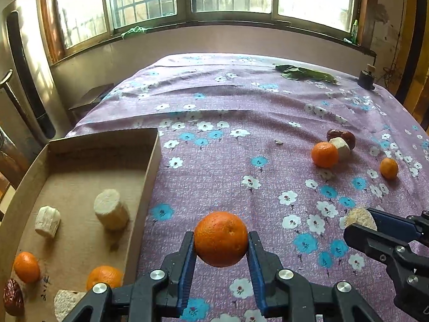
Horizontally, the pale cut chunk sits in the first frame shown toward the left.
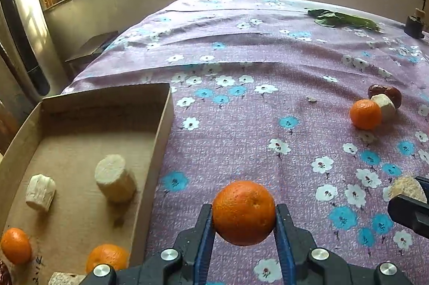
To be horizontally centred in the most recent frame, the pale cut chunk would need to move right.
